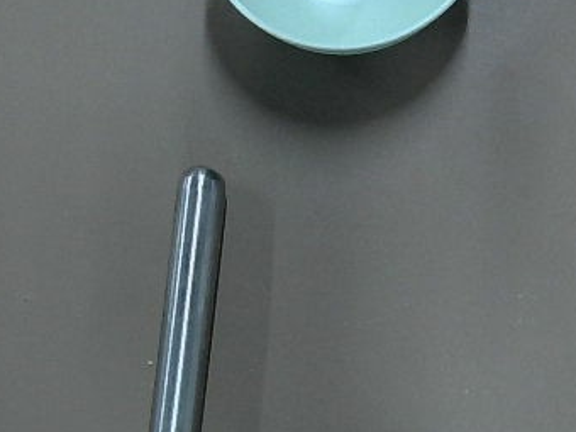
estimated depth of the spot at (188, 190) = 39.1 centimeters
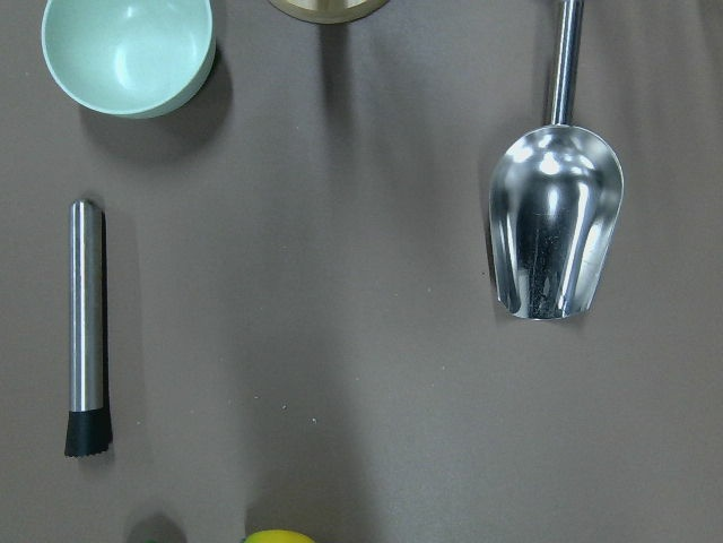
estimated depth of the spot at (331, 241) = 43.4 centimeters
